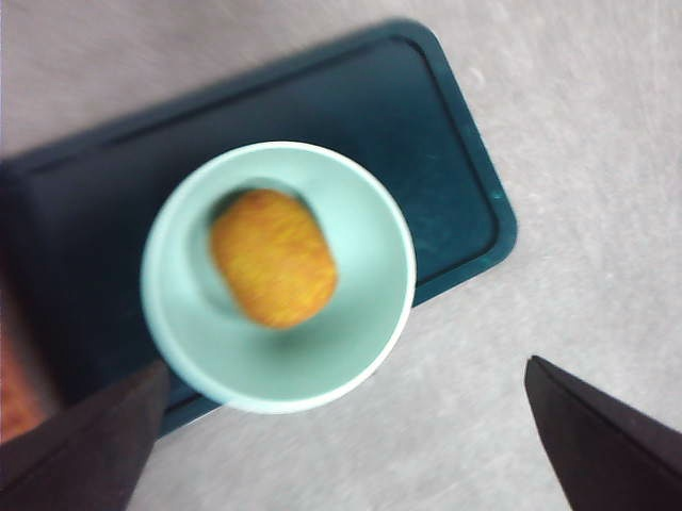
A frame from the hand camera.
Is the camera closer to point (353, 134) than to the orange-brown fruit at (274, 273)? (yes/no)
No.

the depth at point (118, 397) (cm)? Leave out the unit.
10

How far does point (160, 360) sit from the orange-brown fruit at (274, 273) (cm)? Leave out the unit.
9

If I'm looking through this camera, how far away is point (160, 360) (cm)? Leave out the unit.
26

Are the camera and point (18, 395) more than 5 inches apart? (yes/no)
Yes.

